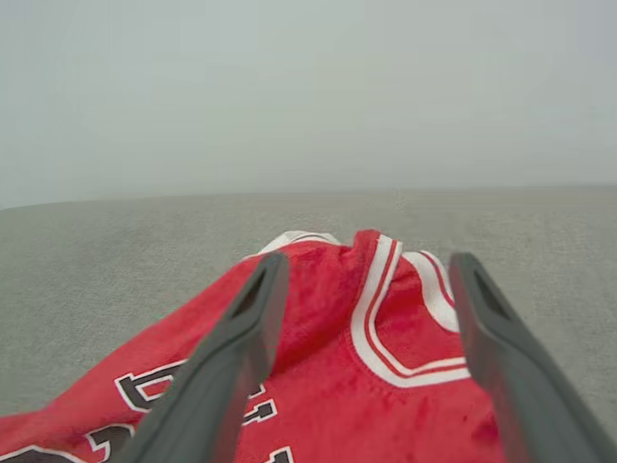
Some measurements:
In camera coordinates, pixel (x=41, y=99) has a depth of 0.719 meters.
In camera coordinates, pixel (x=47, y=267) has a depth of 0.443 meters.
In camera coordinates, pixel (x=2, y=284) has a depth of 0.436 meters.
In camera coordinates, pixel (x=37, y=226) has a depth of 0.556 meters.
